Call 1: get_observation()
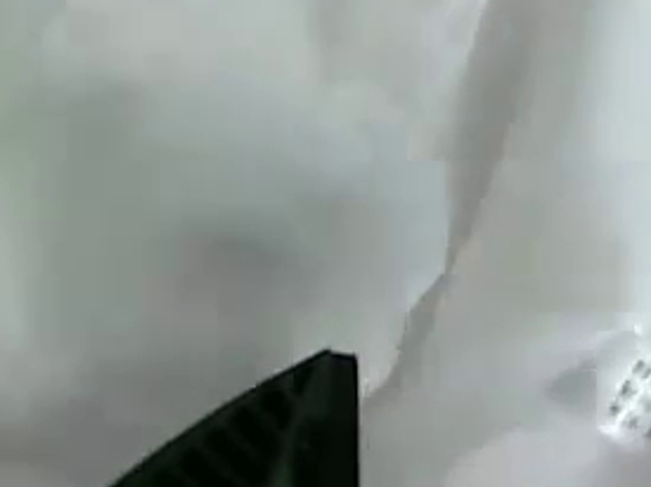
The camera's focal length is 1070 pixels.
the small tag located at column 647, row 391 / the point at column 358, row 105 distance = 6.4 cm
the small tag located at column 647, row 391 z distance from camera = 16.9 cm
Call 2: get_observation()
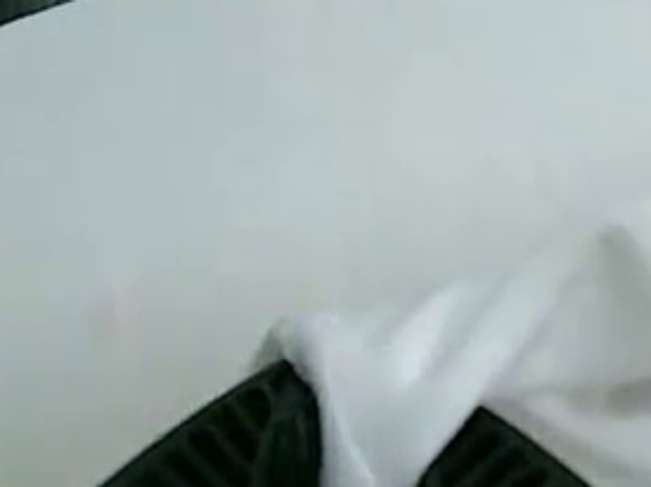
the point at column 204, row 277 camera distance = 39.2 cm
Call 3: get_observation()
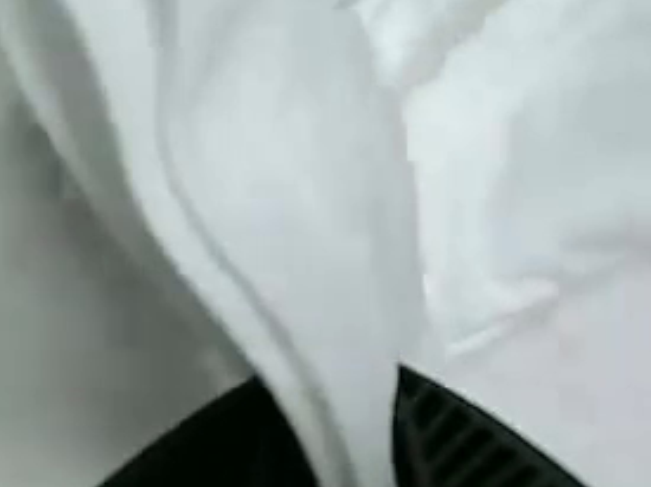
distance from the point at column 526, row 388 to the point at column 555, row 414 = 0.9 cm
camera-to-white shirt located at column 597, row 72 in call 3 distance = 21.3 cm
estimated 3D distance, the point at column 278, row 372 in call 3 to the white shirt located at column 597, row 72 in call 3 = 11.8 cm
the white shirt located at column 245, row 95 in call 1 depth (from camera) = 16.8 cm
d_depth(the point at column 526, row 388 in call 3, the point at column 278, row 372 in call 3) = 11.4 cm
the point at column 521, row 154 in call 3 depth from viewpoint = 21.4 cm
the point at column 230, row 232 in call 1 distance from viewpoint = 17.5 cm
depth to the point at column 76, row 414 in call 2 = 39.0 cm
